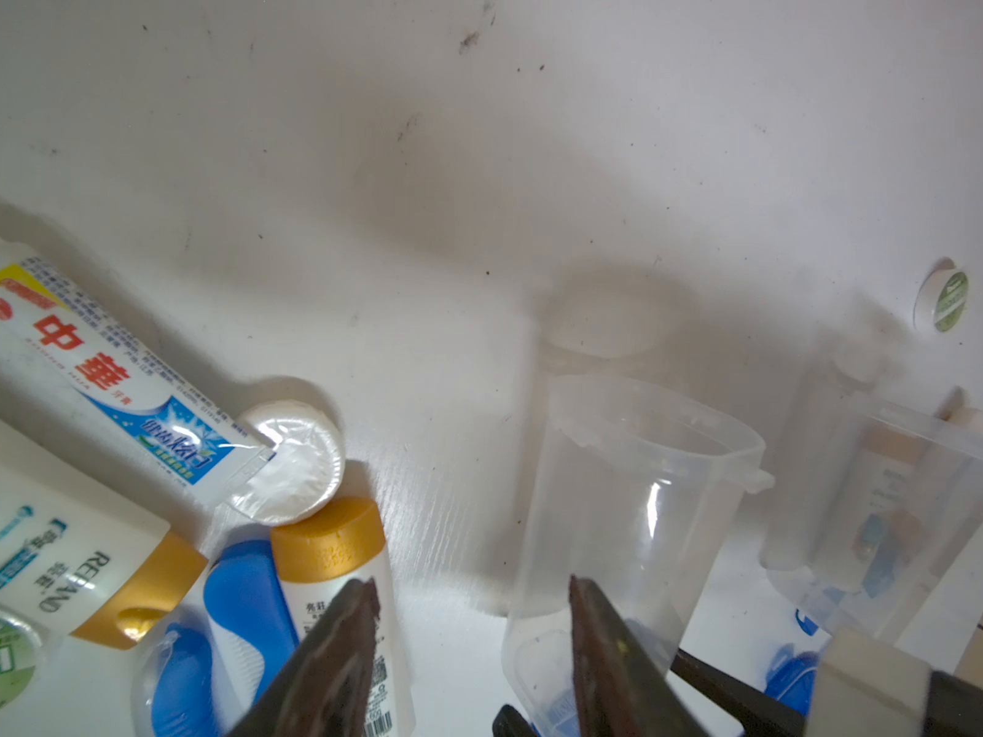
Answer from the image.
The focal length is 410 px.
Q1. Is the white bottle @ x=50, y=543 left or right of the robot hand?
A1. Left

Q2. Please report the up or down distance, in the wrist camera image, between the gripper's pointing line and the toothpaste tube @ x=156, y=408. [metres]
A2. Up by 0.017 m

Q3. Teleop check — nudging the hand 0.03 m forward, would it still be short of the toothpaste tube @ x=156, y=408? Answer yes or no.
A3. Yes

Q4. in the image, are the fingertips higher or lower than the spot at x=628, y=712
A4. Higher

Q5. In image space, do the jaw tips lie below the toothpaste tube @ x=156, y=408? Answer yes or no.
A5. Yes

